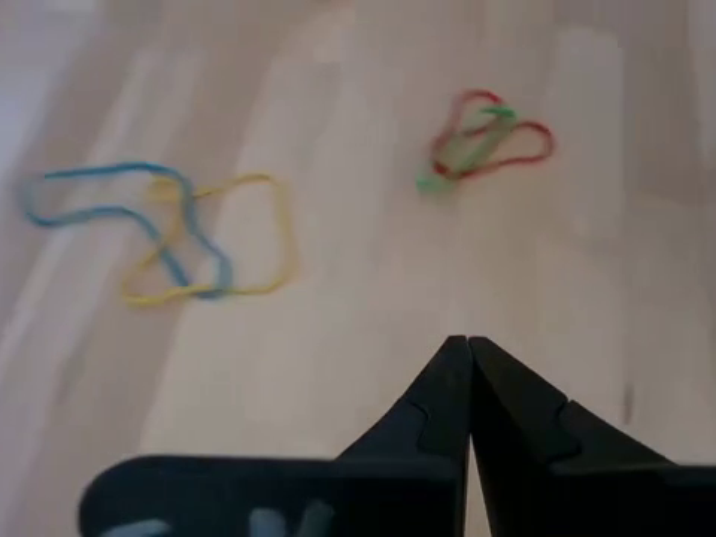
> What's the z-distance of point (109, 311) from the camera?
The camera is 27.8 cm from point (109, 311).
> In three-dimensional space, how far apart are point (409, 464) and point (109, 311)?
Roughly 28.1 cm in a straight line.
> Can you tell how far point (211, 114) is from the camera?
Roughly 32.5 cm.
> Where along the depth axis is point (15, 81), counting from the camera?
35.2 cm, roughly.
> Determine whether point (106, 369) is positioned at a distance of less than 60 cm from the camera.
Yep.
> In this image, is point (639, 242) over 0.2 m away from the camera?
Yep.
